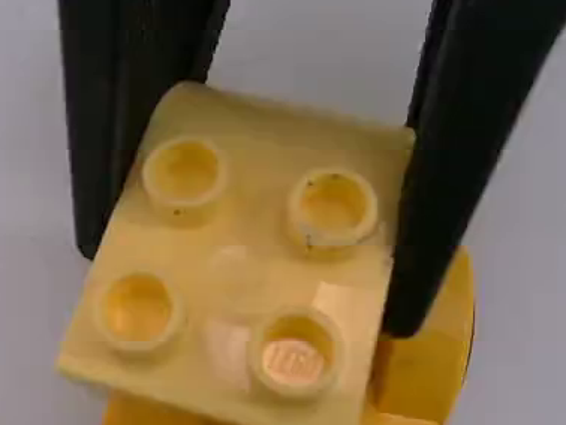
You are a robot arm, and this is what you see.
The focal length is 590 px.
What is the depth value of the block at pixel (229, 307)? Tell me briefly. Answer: Along the camera's viewing axis, the block at pixel (229, 307) is 2.6 inches out.
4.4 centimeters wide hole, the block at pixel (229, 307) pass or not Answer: Yes.
